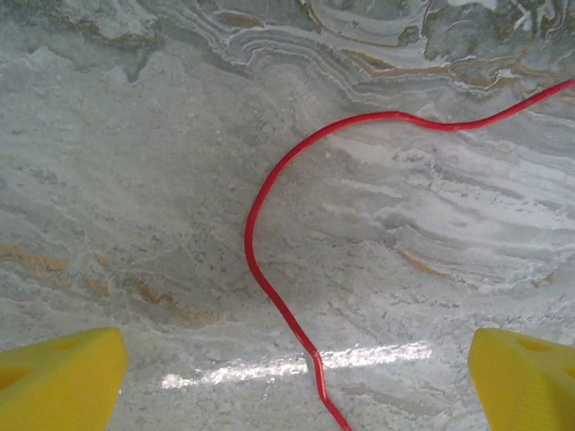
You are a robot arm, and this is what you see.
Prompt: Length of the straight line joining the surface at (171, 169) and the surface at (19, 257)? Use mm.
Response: ~57 mm

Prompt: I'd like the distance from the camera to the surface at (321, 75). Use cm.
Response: ~13.0 cm

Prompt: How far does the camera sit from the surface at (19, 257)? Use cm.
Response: ~11.6 cm

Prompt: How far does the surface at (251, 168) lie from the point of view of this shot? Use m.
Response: ~0.128 m

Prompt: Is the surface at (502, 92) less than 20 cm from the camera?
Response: yes

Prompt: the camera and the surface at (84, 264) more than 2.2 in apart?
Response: yes

